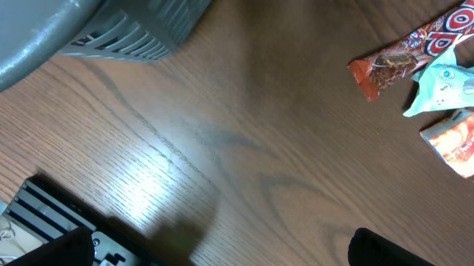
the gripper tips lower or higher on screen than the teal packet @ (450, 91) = lower
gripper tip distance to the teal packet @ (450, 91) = 12.8 inches
